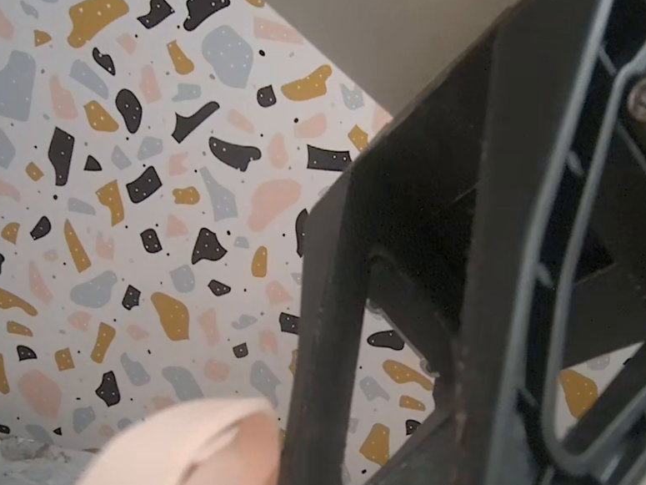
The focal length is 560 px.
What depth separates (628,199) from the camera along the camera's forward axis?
0.091 meters

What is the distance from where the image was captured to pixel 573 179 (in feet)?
0.251

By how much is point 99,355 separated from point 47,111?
0.268m

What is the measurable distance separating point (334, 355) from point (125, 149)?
65.7 cm

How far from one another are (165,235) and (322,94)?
239 mm

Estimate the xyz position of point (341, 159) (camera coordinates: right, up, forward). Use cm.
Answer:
(2.4, 8.1, 66.2)

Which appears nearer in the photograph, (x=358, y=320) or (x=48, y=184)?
(x=358, y=320)

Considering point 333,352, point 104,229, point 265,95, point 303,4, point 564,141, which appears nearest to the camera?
point 564,141

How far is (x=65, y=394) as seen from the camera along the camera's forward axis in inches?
29.46

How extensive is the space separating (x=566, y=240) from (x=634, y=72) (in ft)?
0.095

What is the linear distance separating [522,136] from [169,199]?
0.657 metres

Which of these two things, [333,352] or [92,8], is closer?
[333,352]

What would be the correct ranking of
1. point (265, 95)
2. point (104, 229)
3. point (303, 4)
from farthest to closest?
point (104, 229) > point (265, 95) > point (303, 4)

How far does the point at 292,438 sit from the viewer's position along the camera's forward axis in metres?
0.090

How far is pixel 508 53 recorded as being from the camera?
9.2 cm

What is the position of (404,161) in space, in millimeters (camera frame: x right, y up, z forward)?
(18, 15, 125)

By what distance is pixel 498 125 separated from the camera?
0.084 meters

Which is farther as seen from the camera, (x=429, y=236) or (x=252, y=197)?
(x=252, y=197)

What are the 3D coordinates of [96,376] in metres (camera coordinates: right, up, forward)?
(-0.286, -0.164, 0.738)

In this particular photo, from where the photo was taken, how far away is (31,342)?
75.0 cm

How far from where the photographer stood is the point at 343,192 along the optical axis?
125 millimetres

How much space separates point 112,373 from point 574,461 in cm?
74.5

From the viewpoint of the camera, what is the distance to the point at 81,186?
2.364ft
